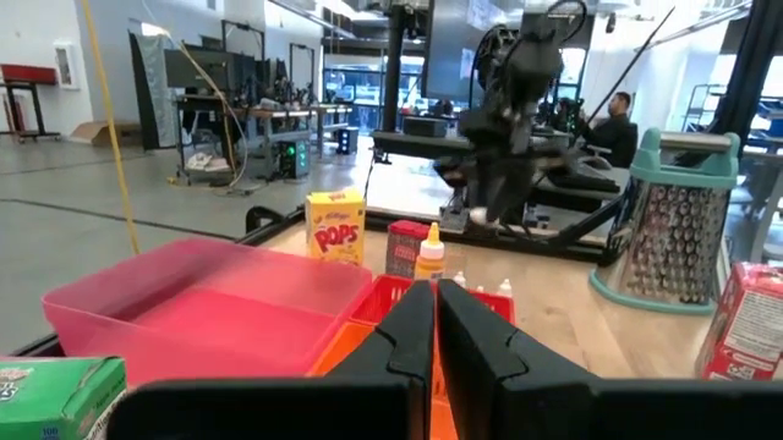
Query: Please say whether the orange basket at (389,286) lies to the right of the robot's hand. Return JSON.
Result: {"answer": false}
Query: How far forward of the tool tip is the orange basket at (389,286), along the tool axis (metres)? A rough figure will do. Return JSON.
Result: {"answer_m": 0.30}
